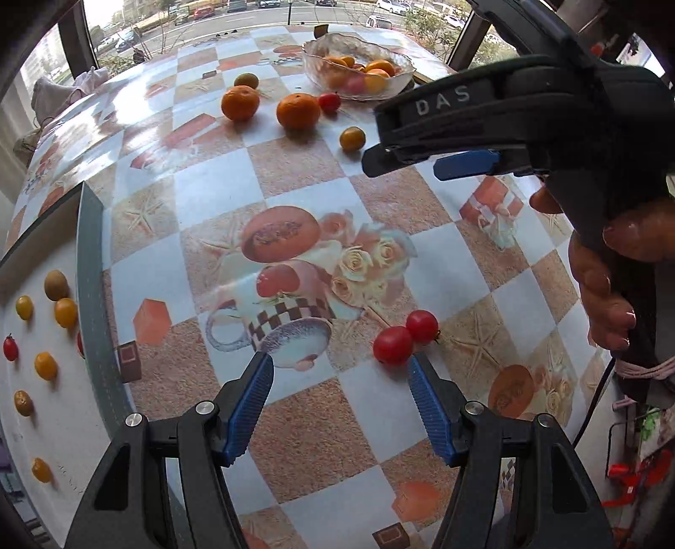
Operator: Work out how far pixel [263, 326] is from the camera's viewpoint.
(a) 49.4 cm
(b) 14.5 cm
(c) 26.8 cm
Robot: (b)
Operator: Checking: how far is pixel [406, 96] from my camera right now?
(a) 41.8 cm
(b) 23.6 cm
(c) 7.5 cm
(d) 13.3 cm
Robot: (c)
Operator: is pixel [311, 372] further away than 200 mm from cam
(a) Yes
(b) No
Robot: (b)
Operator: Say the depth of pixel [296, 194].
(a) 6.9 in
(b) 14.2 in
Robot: (a)
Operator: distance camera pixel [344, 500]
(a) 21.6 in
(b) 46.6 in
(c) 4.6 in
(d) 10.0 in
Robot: (c)
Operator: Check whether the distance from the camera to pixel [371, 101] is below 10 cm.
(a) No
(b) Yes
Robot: (a)
